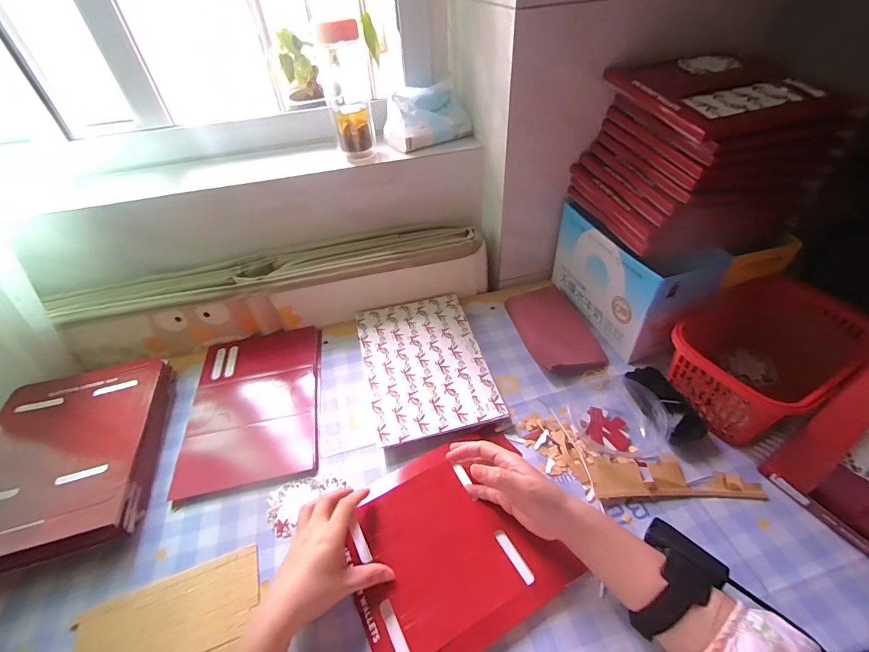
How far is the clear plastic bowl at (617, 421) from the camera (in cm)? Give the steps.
Edge pixels: (578, 388), (648, 457)
Physical size ≈ 12.8 cm
Size in the image = sqrt((648 - 578)^2 + (457 - 388)^2) = 98 px
Focal length ≈ 400 px
Depth = focal length * physical size / size in the image = 400 * 12.8 / 98 = 52.2 cm
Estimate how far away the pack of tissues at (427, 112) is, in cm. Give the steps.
Edge pixels: (383, 136), (467, 112)
Physical size ≈ 14.4 cm
Size in the image = sqrt((467 - 383)^2 + (136 - 112)^2) = 87 px
Depth = focal length * physical size / size in the image = 400 * 14.4 / 87 = 66.2 cm
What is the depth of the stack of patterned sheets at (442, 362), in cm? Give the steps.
Edge pixels: (413, 302), (445, 434)
Physical size ≈ 20.8 cm
Size in the image = sqrt((445 - 413)^2 + (434 - 302)^2) = 136 px
Depth = focal length * physical size / size in the image = 400 * 20.8 / 136 = 61.2 cm
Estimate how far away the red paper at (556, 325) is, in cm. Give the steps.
Edge pixels: (528, 291), (580, 374)
Physical size ≈ 16.1 cm
Size in the image = sqrt((580 - 528)^2 + (374 - 291)^2) = 98 px
Depth = focal length * physical size / size in the image = 400 * 16.1 / 98 = 65.7 cm
